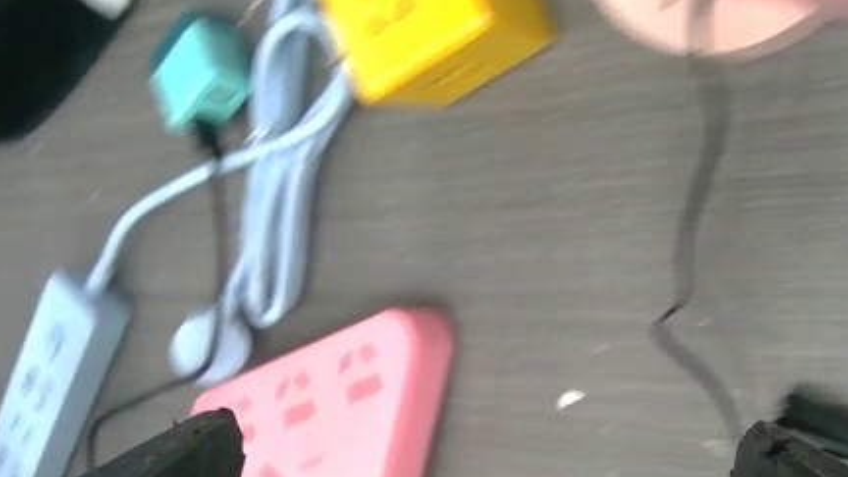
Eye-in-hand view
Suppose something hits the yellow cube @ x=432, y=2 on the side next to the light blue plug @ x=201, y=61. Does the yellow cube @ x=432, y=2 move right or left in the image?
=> right
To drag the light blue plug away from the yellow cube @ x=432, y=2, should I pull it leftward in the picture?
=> yes
